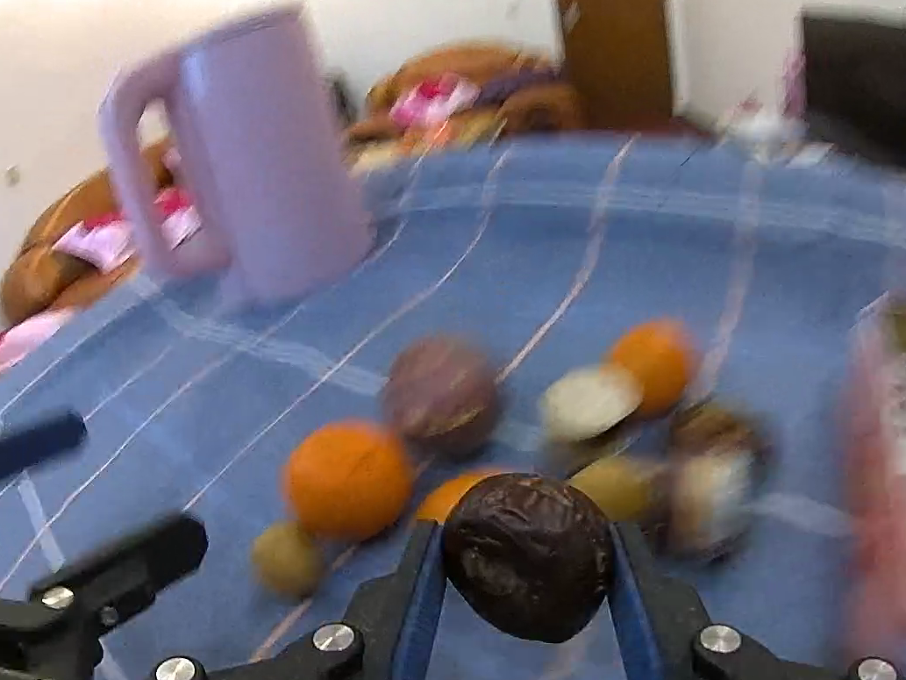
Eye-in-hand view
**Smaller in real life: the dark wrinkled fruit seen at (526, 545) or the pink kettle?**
The dark wrinkled fruit

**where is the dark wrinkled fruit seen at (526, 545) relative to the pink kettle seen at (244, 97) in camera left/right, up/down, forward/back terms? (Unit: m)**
Right: 0.185 m, then down: 0.227 m, then back: 0.183 m

